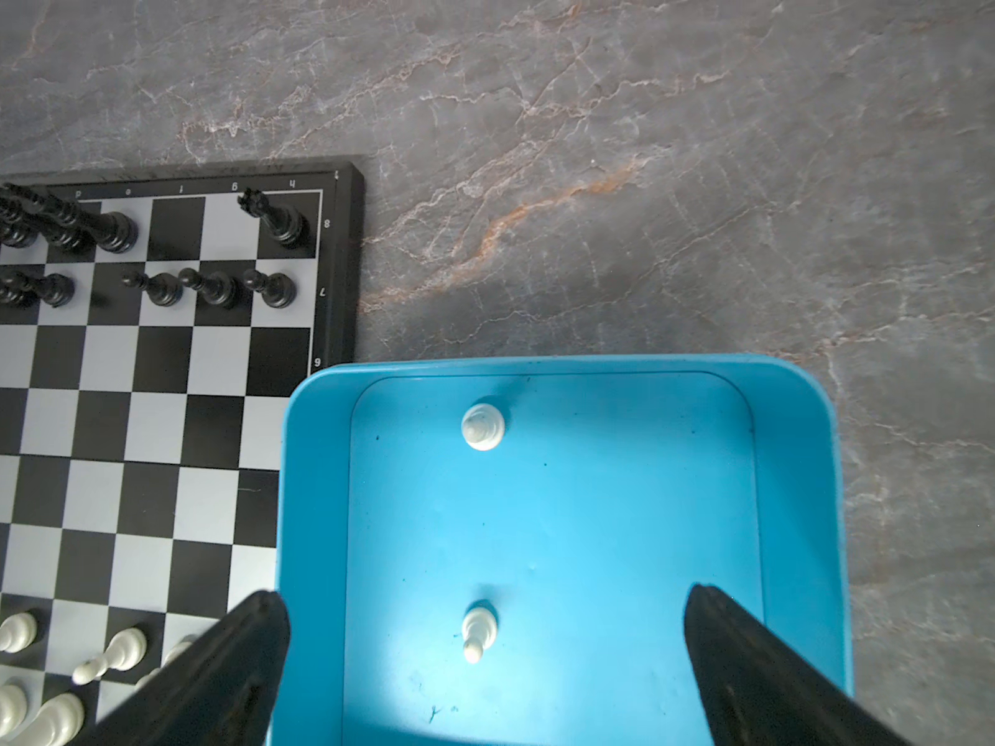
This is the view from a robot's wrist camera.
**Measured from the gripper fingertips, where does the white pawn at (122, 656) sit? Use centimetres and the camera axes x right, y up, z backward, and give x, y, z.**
-16.2, -7.0, -9.4

